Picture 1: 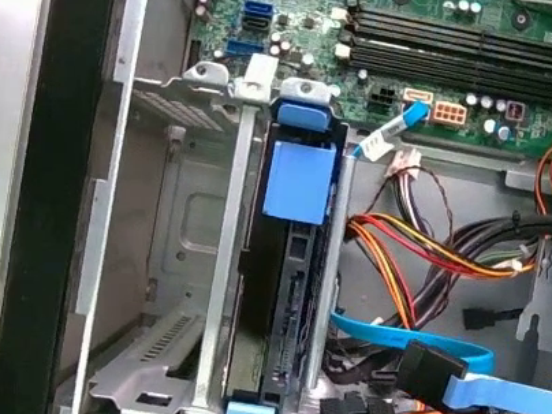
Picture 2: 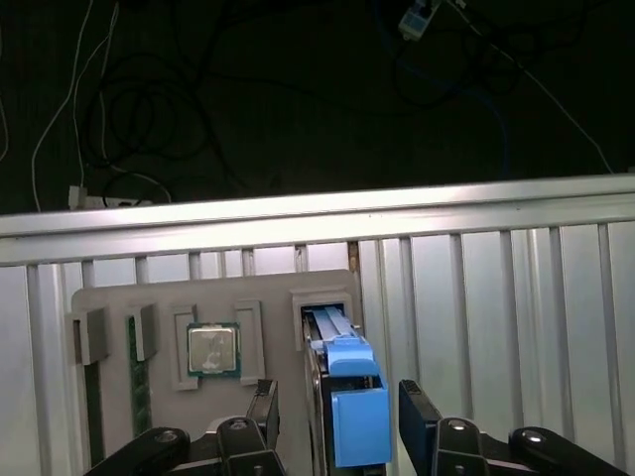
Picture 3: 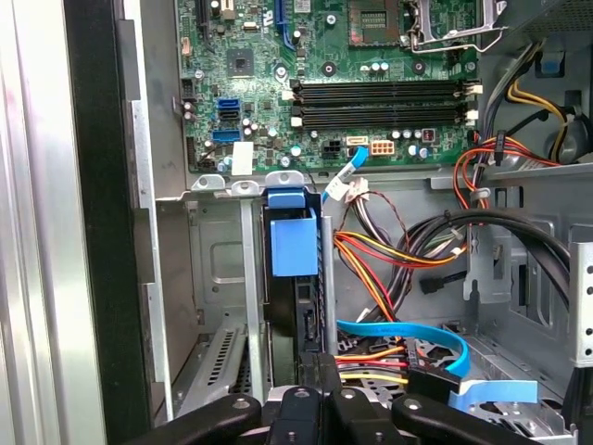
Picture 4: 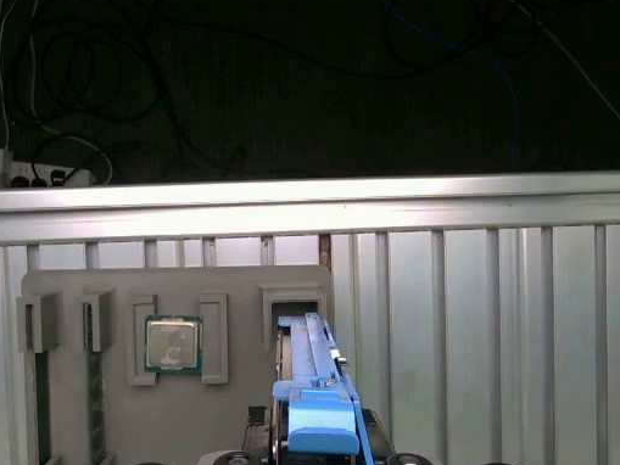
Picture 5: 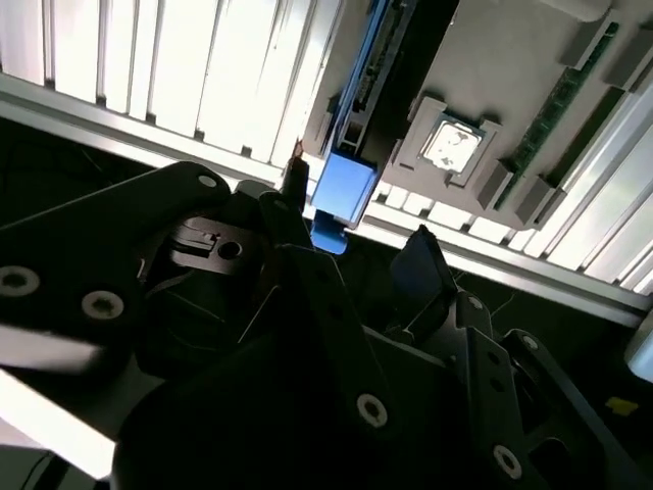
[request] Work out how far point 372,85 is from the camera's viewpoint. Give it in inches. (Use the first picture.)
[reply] 12.7
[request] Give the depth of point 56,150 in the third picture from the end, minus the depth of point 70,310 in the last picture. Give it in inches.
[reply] 10.0
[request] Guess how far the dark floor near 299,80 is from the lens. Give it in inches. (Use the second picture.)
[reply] 44.6
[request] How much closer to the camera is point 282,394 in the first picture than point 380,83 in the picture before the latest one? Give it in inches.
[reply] 39.1
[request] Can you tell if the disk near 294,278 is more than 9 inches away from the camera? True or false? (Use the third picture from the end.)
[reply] False.
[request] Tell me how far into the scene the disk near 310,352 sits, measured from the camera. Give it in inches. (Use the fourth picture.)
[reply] 7.5
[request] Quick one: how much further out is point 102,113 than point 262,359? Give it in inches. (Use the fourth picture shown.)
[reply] 31.8
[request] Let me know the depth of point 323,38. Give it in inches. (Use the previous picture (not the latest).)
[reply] 46.1
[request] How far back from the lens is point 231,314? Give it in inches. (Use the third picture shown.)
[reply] 12.8
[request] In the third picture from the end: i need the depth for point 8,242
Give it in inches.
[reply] 12.5
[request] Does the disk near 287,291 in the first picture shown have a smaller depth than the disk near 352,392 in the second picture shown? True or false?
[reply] False.
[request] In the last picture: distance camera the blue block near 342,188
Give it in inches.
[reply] 6.7
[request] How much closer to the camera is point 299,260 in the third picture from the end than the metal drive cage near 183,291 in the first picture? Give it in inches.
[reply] 7.0
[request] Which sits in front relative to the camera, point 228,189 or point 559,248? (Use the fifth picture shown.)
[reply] point 228,189
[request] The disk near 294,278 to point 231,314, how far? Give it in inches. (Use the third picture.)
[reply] 6.7
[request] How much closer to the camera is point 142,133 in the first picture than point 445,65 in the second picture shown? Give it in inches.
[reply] 34.1
